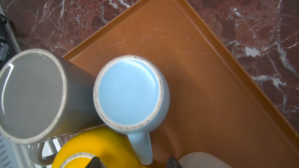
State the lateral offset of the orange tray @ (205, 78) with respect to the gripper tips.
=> right: 11.6 centimeters
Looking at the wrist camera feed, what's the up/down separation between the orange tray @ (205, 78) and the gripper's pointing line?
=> up: 2.4 centimeters
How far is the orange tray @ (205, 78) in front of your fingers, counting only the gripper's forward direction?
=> 11.2 centimeters
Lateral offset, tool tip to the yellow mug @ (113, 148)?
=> left: 1.5 centimeters
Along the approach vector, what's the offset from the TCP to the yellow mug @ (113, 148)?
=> 1.3 centimeters
